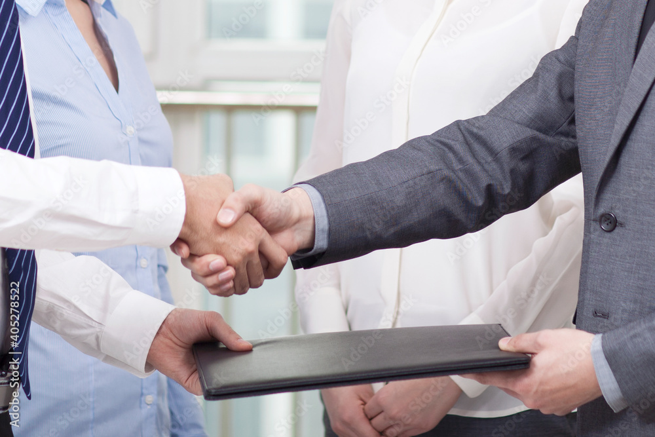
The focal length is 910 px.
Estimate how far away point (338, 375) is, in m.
0.808
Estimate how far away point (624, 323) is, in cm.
86.2
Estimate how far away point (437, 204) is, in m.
0.999
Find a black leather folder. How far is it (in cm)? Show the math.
Position in the image: (350, 359)
Opposite edges: (198, 372), (528, 356)
Size in the image = sqrt((528 - 198)^2 + (372 - 356)^2) = 330 px
Physical size: about 31.0 cm
Depth = focal length * physical size / size in the image = 910 * 31.0 / 330 = 85.5 cm
